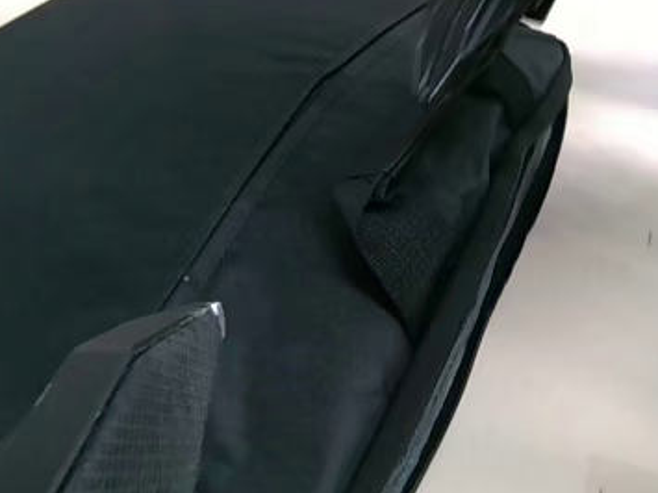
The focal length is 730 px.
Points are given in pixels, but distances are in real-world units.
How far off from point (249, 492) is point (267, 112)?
0.586 feet

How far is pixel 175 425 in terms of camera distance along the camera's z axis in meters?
0.085

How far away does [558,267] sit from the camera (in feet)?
1.100

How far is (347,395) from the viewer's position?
0.245 metres

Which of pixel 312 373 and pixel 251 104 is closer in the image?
pixel 312 373

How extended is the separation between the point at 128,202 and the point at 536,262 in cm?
18.2

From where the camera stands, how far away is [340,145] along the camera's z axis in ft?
1.060

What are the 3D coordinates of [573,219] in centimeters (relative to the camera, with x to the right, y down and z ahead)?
(12.3, -1.4, 36.0)

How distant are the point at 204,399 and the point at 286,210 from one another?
0.669 ft

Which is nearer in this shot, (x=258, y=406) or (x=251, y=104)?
(x=258, y=406)

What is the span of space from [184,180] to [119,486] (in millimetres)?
247

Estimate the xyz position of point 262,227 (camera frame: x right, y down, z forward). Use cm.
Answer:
(-2.6, -0.8, 29.1)

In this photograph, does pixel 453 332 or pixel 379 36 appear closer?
pixel 453 332

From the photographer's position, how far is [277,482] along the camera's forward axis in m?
0.223

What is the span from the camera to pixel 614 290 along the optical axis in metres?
0.326

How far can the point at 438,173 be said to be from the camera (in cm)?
30.7

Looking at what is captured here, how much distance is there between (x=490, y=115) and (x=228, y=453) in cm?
18.9

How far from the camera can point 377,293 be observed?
0.273m

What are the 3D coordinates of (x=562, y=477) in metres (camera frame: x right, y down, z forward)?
(0.086, 0.085, 0.261)

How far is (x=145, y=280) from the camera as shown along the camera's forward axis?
27.3cm

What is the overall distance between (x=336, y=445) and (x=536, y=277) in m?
0.143
